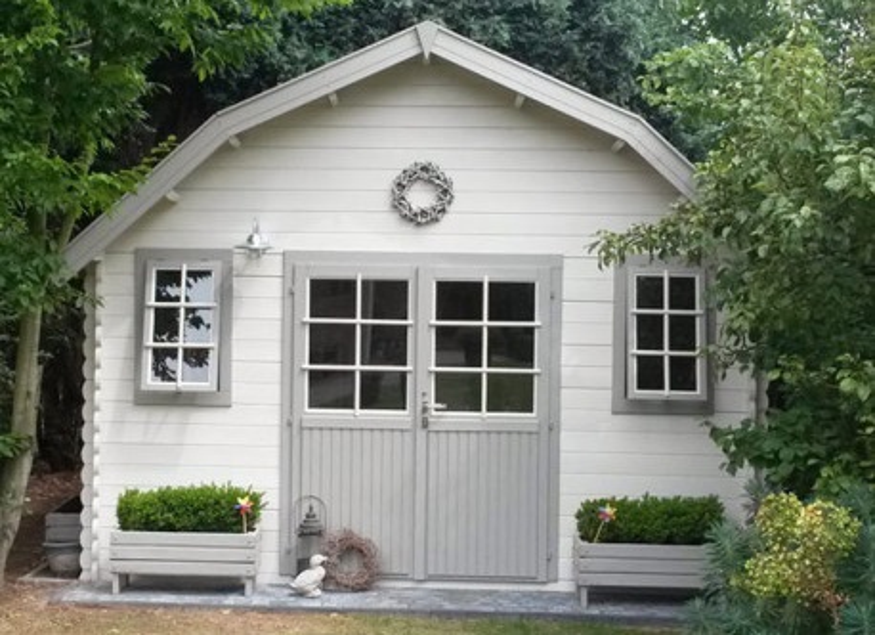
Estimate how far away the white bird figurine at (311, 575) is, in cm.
722.7
